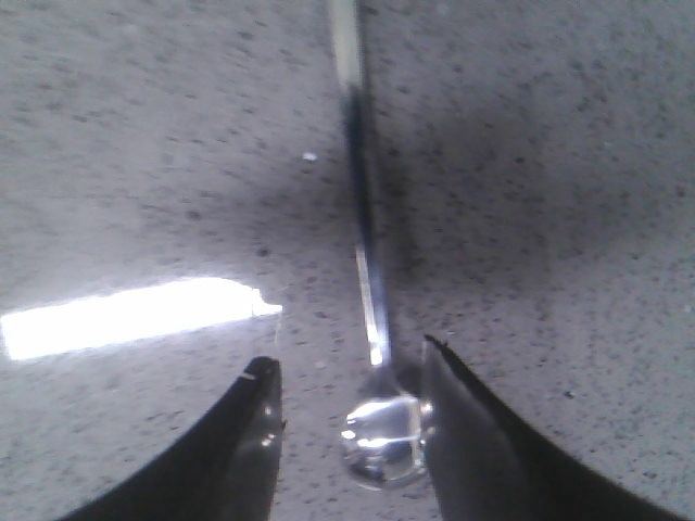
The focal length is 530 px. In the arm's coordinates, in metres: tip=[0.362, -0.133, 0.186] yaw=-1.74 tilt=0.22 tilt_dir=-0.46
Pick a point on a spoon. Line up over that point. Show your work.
Spoon: at (380, 436)
Spot straight below the gripper: (341, 307)
Gap right in the picture ~ 0.013 m
Gap up in the picture ~ -0.051 m
Picture right, in the arm's axes = (cos(yaw), sin(yaw)) = (cos(-1.74), sin(-1.74)) = (-0.168, -0.986)
Picture up, in the arm's axes = (-sin(yaw), cos(yaw)) = (0.986, -0.168)
Move = gap right * picture right + gap up * picture up = 0.013 * (-0.168, -0.986) + (-0.051) * (0.986, -0.168) = (-0.052, -0.004) m
Goal = tip + move = (0.362, -0.133) + (-0.052, -0.004) = (0.310, -0.137) m
Distance to move = sqrt((-0.052)**2 + (-0.004)**2) = 0.052 m
Already lined up (within 0.02 m)? 0.052 >= 0.02, so no
